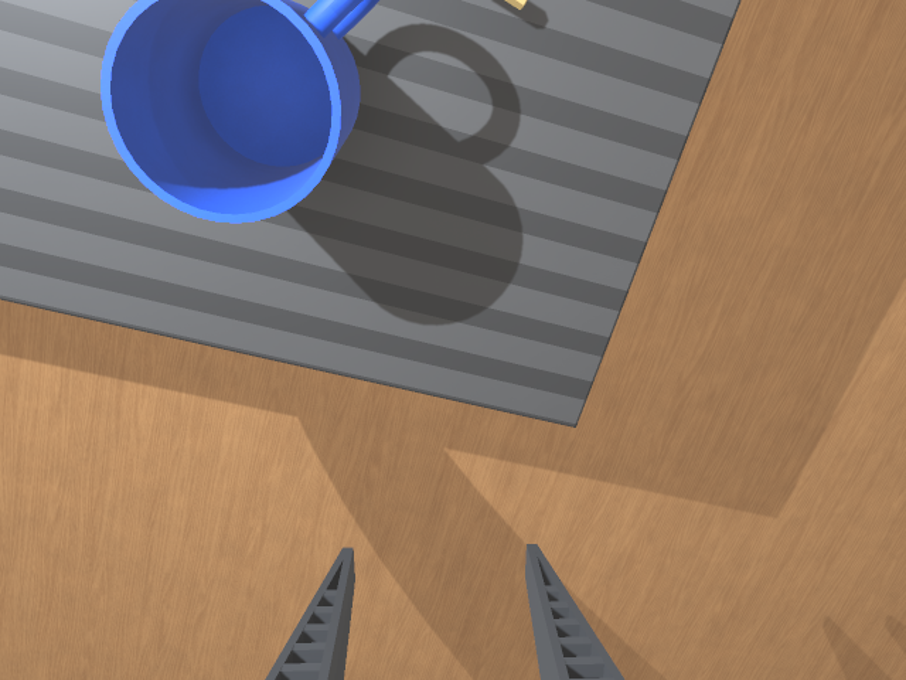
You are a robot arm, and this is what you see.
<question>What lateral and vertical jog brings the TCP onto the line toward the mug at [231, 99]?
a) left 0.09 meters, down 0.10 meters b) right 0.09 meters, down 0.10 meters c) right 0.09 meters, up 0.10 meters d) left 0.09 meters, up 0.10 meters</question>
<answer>d</answer>
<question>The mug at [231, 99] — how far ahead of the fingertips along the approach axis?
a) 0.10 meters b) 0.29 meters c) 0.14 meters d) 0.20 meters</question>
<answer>d</answer>
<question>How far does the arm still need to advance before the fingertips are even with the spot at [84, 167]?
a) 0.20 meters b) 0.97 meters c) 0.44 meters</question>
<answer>a</answer>
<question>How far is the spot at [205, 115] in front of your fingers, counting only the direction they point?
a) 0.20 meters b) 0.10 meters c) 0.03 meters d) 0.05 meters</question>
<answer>a</answer>
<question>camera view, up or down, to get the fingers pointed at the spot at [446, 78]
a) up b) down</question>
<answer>a</answer>
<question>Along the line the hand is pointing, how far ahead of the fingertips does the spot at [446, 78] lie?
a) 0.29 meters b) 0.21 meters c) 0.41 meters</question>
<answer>b</answer>
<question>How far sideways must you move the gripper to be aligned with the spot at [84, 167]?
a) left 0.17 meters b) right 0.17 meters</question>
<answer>a</answer>
